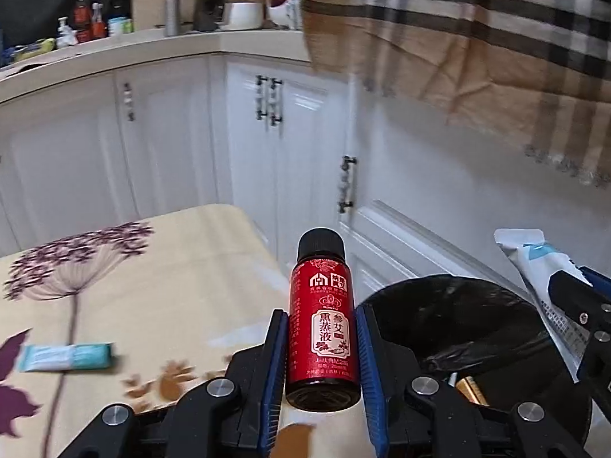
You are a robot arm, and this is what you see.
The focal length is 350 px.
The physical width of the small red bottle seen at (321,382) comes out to 21 mm.
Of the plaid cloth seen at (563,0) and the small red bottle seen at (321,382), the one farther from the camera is the plaid cloth.
